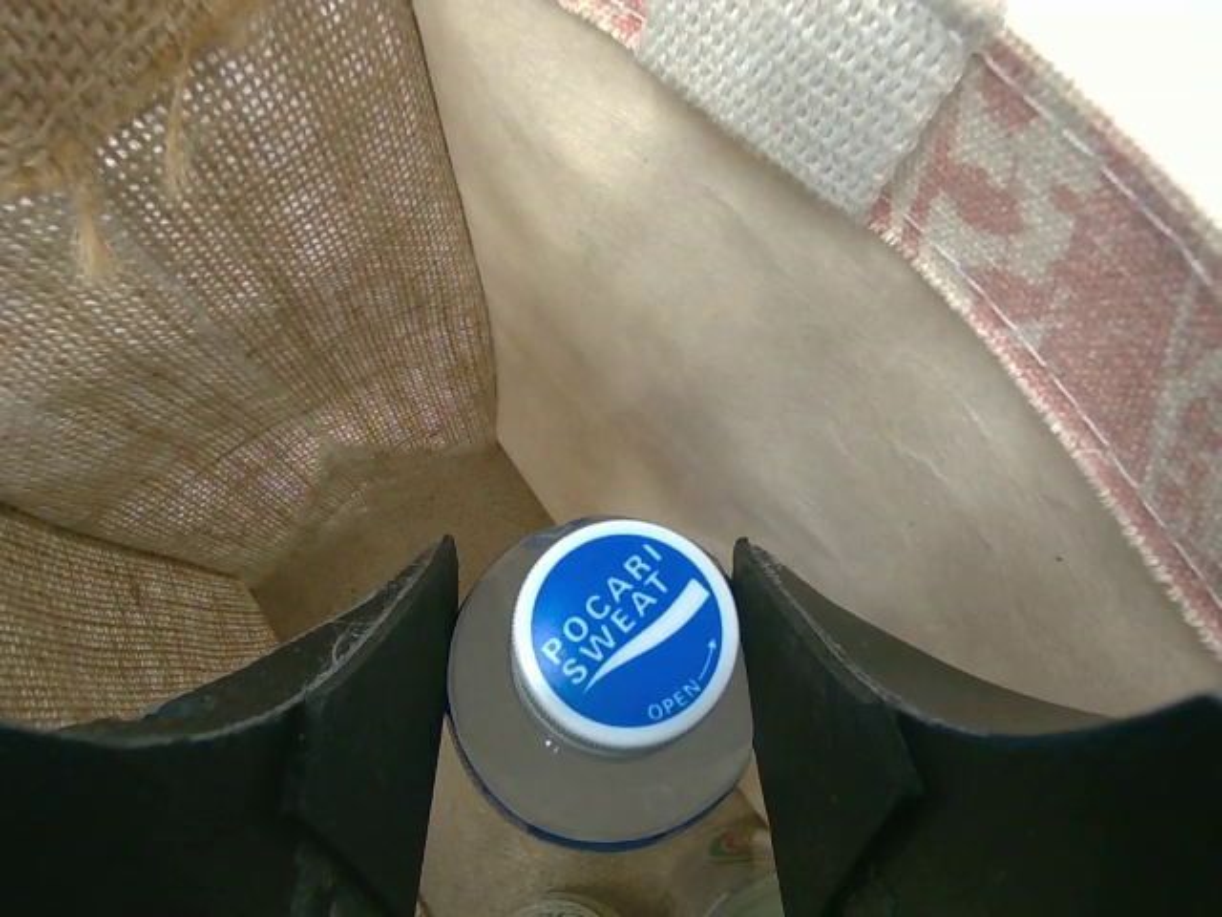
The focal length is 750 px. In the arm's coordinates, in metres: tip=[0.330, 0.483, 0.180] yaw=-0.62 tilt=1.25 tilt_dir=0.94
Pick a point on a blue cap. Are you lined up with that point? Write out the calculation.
Blue cap: at (625, 619)
Spot straight below the gripper: (597, 564)
Error right in the image ≈ 0.003 m
Error up in the image ≈ -0.018 m
Image right, in the arm's axes = (cos(yaw), sin(yaw)) = (cos(-0.62), sin(-0.62)) = (0.814, -0.581)
Image up, in the arm's axes = (-sin(yaw), cos(yaw)) = (0.581, 0.814)
Move = error right * image right + error up * image up = 0.003 * (0.814, -0.581) + (-0.018) * (0.581, 0.814) = (-0.008, -0.016) m
Goal = tip + move = (0.330, 0.483) + (-0.008, -0.016) = (0.322, 0.467) m
Length of the move = sqrt((-0.008)^2 + (-0.016)^2) = 0.018 m
Lined up (within 0.02 m)? 0.018 < 0.02, so yes
